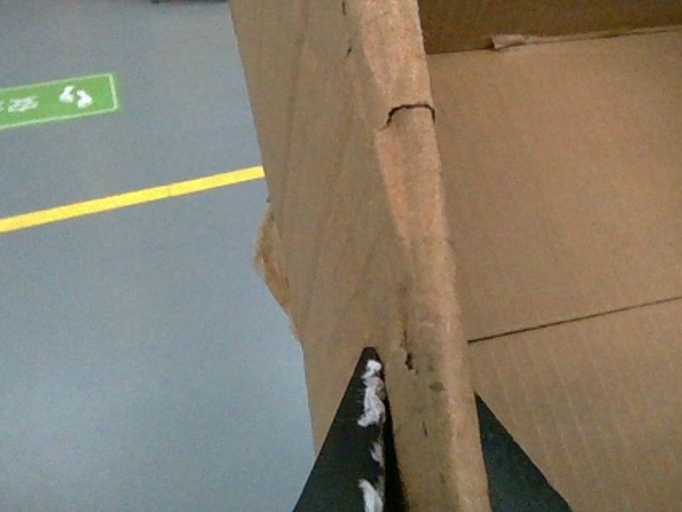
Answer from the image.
<question>Camera-to-point x=470, y=166 range? A rough figure will do.</question>
<answer>0.31 metres.</answer>
<question>Camera-to-point x=430, y=135 range? A rough figure will do.</question>
<answer>0.08 metres.</answer>
<question>Camera-to-point x=355, y=434 range? A rough figure will do.</question>
<answer>0.07 metres.</answer>
<question>Camera-to-point x=677, y=488 range? A rough figure will do.</question>
<answer>0.25 metres.</answer>
<question>Camera-to-point x=625, y=507 range? A rough figure will do.</question>
<answer>0.25 metres.</answer>
<question>Camera-to-point x=512, y=357 range? A rough figure will do.</question>
<answer>0.27 metres.</answer>
<question>Let me know the depth of point x=594, y=321. A rough figure will do.</question>
<answer>0.28 metres from the camera.</answer>
